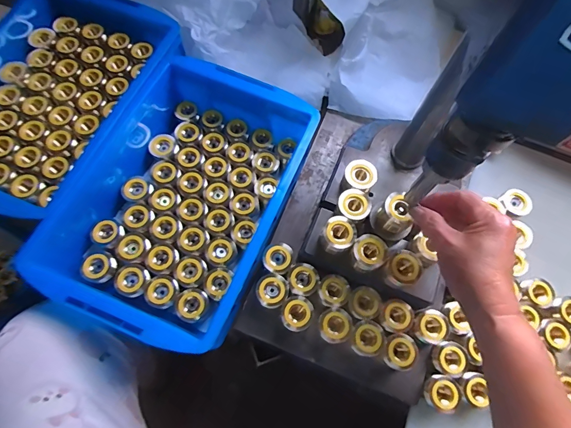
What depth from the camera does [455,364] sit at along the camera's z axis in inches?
17.17

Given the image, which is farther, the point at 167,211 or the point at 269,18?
the point at 269,18

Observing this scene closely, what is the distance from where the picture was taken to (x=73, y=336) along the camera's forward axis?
0.38 metres

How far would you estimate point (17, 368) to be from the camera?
35.7 cm

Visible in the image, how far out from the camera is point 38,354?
0.36m

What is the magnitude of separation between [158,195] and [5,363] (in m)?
0.25

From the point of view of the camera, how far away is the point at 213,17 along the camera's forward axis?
1.853 ft

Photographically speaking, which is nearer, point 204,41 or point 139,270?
point 139,270

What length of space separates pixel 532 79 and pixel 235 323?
39.8 cm

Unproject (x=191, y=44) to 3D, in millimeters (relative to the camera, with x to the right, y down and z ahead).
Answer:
(-150, -271, 561)

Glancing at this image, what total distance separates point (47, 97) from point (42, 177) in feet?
0.44

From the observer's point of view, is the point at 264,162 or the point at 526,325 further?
the point at 264,162

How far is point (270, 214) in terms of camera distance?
16.40 inches

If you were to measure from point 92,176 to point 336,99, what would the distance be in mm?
373

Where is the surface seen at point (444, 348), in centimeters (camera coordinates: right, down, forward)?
(20.2, 17.2, 44.3)

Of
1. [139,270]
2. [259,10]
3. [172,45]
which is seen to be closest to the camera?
[139,270]

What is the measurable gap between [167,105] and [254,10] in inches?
8.37

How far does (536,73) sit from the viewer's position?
0.15m

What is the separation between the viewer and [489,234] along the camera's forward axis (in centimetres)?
30.6

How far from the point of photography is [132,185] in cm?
49.4

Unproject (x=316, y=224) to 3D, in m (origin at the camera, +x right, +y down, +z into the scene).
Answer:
(0.040, 0.013, 0.454)

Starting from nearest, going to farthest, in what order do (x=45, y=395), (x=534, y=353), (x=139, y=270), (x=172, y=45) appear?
(x=534, y=353) < (x=45, y=395) < (x=139, y=270) < (x=172, y=45)

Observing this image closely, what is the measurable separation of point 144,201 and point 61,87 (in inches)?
8.12
